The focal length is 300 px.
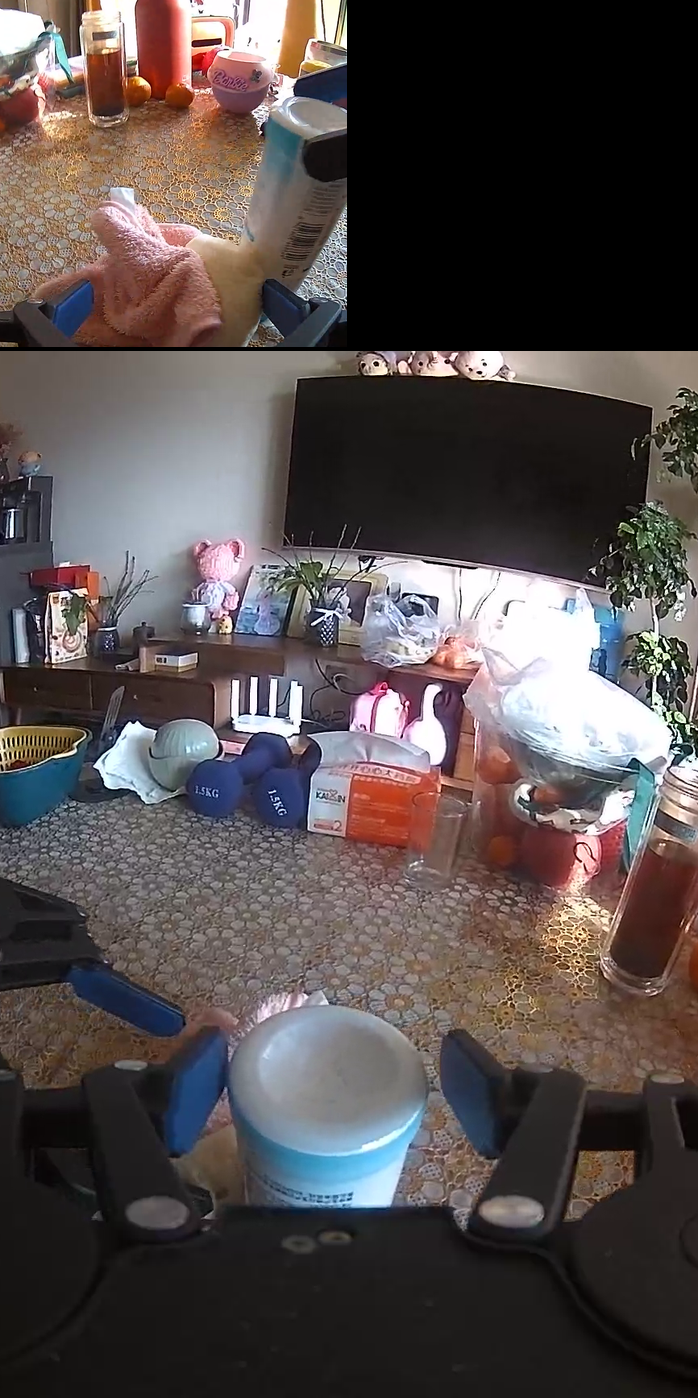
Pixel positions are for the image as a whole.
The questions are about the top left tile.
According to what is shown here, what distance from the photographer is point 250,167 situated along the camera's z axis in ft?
1.220

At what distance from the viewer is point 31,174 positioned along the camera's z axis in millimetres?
356

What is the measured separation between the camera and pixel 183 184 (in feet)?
1.117

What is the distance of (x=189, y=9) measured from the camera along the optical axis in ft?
1.576

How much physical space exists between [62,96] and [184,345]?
0.545m

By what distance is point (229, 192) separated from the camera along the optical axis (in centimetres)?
32.9

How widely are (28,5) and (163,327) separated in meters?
1.806

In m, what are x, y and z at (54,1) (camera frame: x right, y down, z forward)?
(-0.648, -0.972, 1.374)

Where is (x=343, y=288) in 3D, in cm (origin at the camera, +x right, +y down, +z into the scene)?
(15.4, 9.9, 22.3)

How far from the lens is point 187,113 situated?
0.496 m

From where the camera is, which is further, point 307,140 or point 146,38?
point 146,38

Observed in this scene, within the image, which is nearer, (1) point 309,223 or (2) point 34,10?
(1) point 309,223

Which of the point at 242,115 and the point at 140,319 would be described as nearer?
the point at 140,319

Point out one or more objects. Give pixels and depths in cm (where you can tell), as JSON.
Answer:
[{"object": "pink towel", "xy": [149, 285], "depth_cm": 14.8}, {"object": "pink Barbie bowl", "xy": [239, 81], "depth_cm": 43.6}, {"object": "red flask", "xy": [163, 28], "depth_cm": 47.2}, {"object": "lace-covered table", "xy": [61, 193]}]

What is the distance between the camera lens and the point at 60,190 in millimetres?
328

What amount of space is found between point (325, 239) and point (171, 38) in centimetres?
44.4

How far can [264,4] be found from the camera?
8.247 feet

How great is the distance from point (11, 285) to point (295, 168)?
9.40 inches
